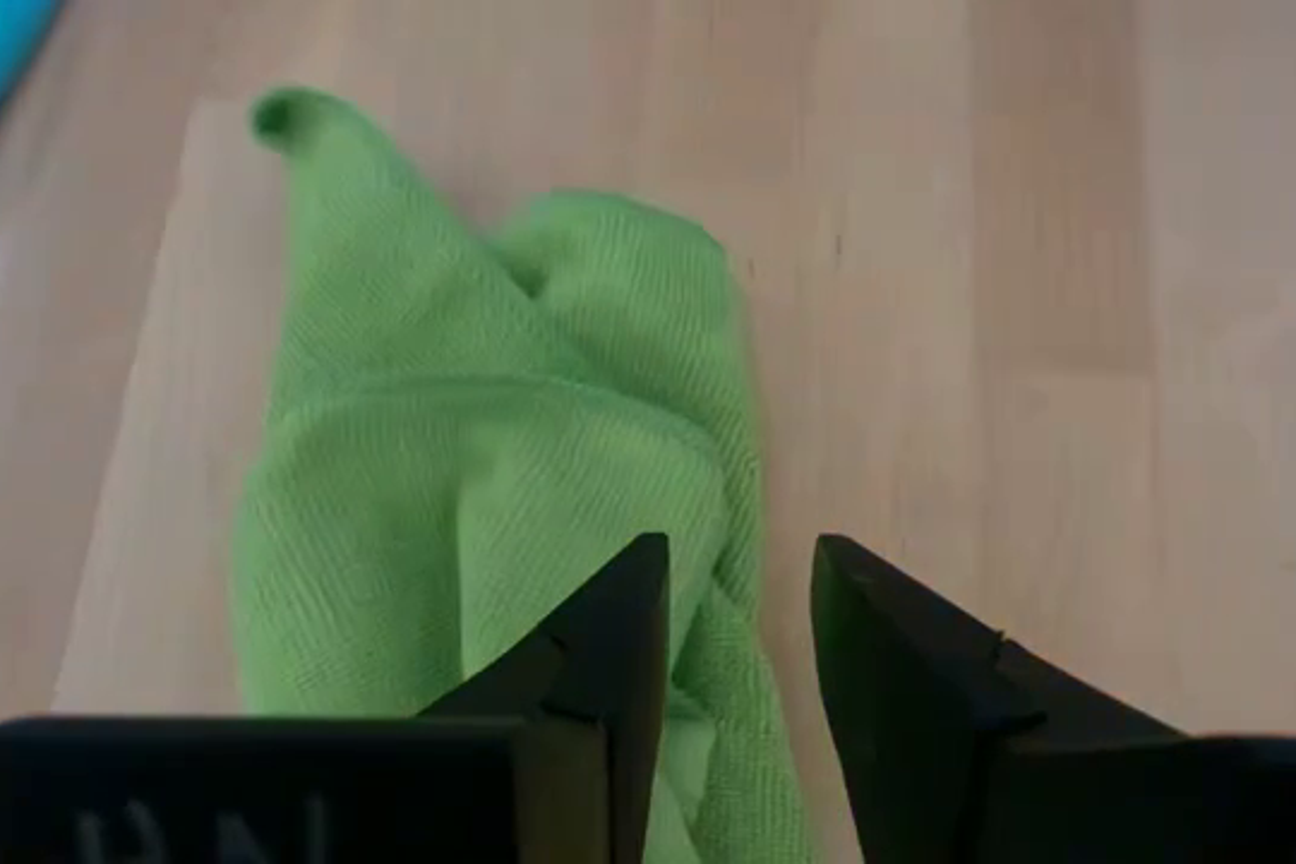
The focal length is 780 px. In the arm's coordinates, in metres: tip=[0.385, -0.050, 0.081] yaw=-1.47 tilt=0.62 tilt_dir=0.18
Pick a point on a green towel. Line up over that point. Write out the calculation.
Green towel: at (512, 416)
Where the gripper would land: (736, 605)
Offset right in the image ≈ -0.047 m
Offset up in the image ≈ 0.038 m
Image right, in the arm's axes = (cos(yaw), sin(yaw)) = (cos(-1.47), sin(-1.47)) = (0.101, -0.995)
Image up, in the arm's axes = (-sin(yaw), cos(yaw)) = (0.995, 0.101)
Move = offset right × image right + offset up × image up = -0.047 × (0.101, -0.995) + 0.038 × (0.995, 0.101) = (0.033, 0.051) m
Goal = tip + move = (0.385, -0.050) + (0.033, 0.051) = (0.418, 0.001) m
Distance to move = √(0.033² + 0.051²) = 0.061 m
Lined up already (within 0.02 m)? 0.061 ≥ 0.02, so no
